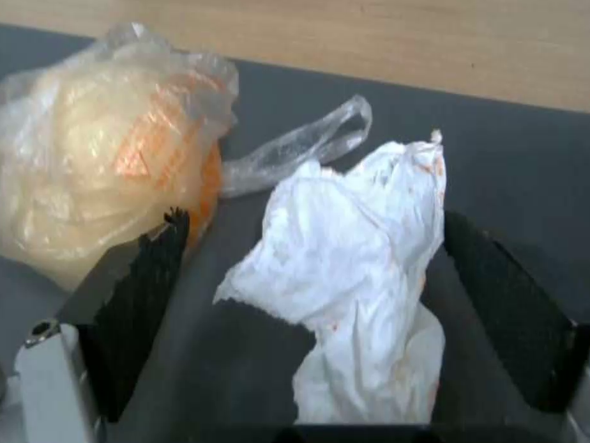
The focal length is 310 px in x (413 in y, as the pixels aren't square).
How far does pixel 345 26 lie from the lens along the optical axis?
0.839ft

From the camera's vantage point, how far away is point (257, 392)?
100 mm

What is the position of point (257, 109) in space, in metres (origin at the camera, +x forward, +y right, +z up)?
(0.179, -0.022, 0.048)

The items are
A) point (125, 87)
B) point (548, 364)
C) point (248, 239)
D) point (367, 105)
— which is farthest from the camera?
point (367, 105)

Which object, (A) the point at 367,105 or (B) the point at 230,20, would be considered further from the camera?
(B) the point at 230,20

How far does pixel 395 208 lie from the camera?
100mm

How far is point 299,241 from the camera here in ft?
0.323

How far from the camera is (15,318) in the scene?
105mm

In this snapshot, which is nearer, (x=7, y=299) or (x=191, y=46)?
(x=7, y=299)

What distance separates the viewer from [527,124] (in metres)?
0.188

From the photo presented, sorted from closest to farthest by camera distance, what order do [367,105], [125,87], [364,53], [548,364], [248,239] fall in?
[548,364] → [125,87] → [248,239] → [367,105] → [364,53]

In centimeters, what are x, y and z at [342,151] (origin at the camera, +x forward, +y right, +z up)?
(15.8, 2.4, 2.7)

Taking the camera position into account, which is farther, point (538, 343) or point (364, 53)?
point (364, 53)

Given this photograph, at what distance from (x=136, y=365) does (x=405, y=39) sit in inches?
9.79

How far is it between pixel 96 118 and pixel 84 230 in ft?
0.084

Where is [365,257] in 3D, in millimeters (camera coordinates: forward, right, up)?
(90, 21, -8)

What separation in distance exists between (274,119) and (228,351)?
0.343ft

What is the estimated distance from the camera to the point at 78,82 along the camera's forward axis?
3.62 inches

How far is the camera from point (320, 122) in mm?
166

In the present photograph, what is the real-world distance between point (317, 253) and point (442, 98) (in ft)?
0.497

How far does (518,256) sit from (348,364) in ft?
0.172

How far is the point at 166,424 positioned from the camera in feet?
0.310
